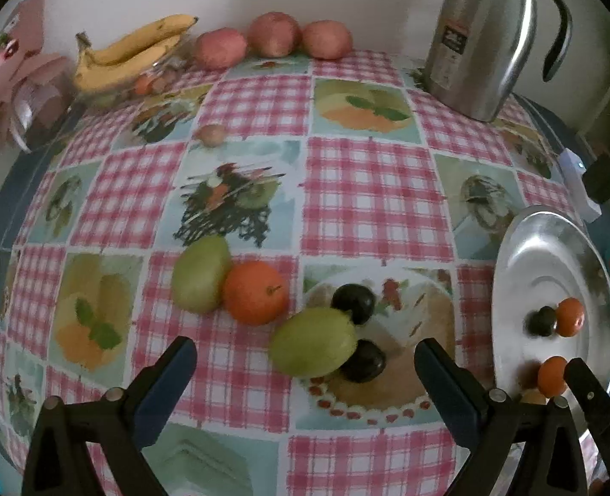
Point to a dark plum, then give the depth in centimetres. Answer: 363,361, 14 cm
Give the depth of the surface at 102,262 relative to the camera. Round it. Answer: roughly 19 cm
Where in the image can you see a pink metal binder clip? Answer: I can't spot any pink metal binder clip.
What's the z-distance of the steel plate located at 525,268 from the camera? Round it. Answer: roughly 18 cm
